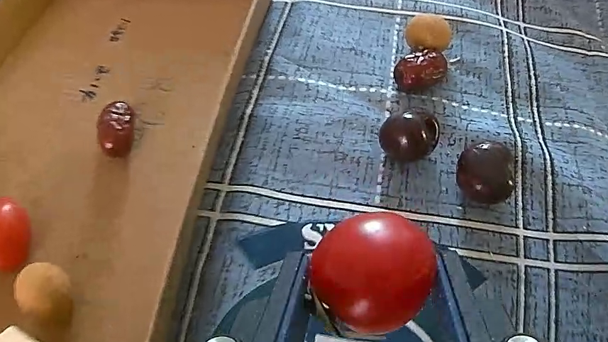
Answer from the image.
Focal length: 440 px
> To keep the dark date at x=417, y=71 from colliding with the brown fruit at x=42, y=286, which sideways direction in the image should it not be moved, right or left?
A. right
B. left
B
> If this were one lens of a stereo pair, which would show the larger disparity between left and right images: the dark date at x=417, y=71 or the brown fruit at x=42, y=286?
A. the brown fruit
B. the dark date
A
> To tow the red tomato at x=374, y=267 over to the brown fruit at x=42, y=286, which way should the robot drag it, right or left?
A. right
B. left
B
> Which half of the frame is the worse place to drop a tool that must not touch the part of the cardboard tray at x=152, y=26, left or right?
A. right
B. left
B
